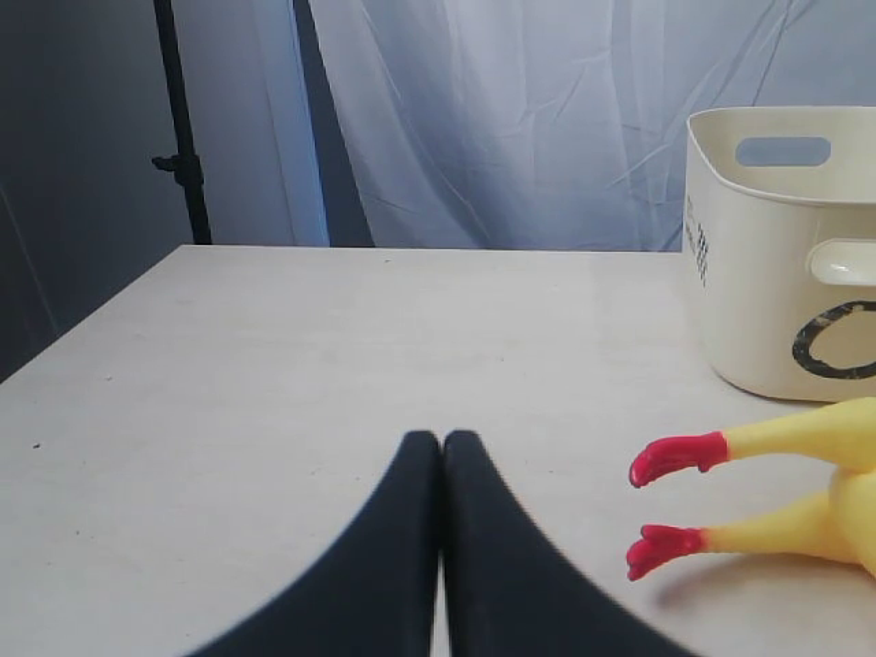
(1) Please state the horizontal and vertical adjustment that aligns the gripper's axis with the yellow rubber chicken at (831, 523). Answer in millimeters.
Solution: Move 182 mm right and 137 mm down.
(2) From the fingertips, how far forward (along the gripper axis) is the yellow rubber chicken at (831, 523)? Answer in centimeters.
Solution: Roughly 15.8 cm ahead of the tips.
